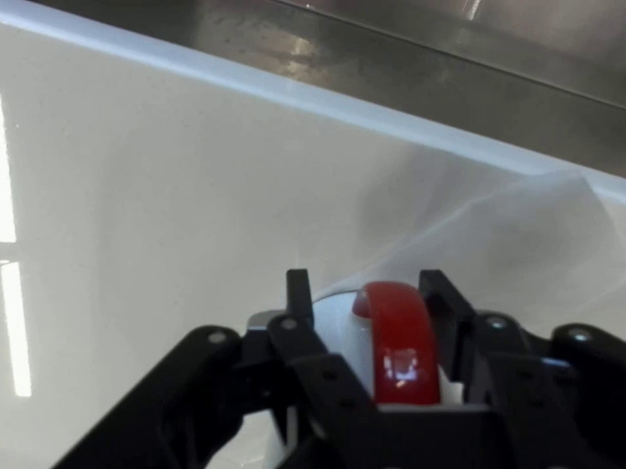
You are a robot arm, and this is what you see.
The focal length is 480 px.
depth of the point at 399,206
approximately 18.3 centimeters
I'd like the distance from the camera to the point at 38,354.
approximately 23.8 centimeters
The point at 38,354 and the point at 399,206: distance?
approximately 19.7 centimeters
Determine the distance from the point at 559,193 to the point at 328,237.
approximately 8.5 centimeters
